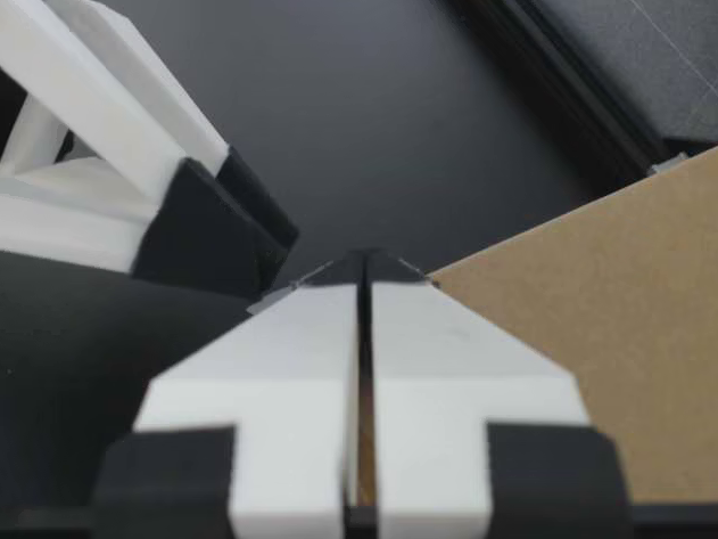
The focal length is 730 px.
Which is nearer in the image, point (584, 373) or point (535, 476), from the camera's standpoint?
point (535, 476)

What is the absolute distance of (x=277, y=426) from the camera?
62 millimetres

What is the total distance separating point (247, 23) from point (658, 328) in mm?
254

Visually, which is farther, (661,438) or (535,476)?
(661,438)

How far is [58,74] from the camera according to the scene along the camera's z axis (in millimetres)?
111

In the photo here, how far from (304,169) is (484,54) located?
0.100 m

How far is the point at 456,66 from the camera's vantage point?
33.5cm

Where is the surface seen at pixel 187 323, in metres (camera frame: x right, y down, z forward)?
(-0.067, 0.021, 0.283)

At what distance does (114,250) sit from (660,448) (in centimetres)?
11.6

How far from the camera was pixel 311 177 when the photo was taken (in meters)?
0.314

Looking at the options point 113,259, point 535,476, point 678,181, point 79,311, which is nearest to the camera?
point 535,476

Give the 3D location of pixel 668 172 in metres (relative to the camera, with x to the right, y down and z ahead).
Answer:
(0.078, -0.024, 0.182)

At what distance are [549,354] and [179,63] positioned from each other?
0.806 ft

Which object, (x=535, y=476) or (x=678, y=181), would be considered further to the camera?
(x=678, y=181)

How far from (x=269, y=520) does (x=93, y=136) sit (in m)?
0.083

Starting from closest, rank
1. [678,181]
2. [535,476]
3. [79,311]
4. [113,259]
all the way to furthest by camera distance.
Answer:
[535,476] → [113,259] → [678,181] → [79,311]

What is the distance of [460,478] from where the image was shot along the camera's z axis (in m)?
0.057

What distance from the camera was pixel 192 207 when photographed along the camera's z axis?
13.0 cm

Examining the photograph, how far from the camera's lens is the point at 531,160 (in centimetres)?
32.4

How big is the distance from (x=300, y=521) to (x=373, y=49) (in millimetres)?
309

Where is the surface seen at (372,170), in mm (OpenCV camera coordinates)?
(6, -43, 317)

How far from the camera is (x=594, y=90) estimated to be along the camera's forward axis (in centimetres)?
31.2

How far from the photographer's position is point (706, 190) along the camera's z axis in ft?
0.588
